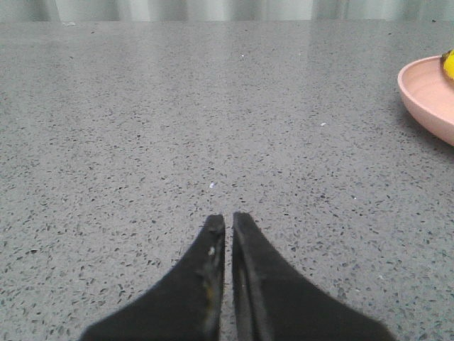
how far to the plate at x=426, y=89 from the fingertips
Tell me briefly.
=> Close to 0.291 m.
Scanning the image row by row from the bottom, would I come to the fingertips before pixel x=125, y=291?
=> No.
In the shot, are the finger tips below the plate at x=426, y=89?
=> Yes.
